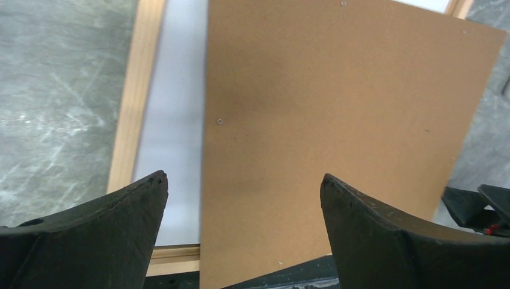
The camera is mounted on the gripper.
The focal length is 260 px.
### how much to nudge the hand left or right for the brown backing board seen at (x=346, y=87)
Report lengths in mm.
99 millimeters to the right

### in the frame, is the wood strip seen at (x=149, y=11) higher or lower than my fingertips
higher

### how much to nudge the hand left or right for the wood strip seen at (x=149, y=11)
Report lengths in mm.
70 millimeters to the left

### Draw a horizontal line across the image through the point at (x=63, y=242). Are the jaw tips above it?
yes

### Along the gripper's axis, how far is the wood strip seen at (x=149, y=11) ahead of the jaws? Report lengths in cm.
10.8 centimeters

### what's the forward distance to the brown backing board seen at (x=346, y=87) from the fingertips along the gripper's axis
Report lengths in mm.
134 millimeters

